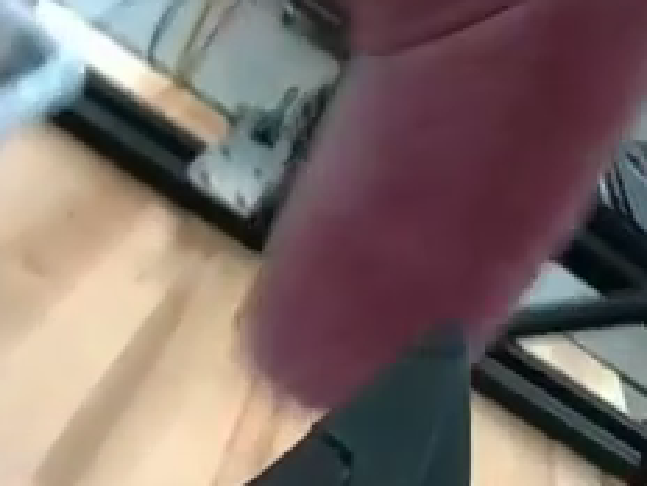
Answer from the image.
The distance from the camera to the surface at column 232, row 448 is 21.0 inches.
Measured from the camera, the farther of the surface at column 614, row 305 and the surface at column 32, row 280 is the surface at column 614, row 305.
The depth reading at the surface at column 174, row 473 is 19.5 inches.
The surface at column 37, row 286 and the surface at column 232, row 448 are 5.7 inches apart.
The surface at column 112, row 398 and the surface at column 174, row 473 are 2.1 inches apart.
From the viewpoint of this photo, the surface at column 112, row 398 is 20.3 inches away.
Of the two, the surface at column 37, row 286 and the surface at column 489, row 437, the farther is the surface at column 489, row 437.
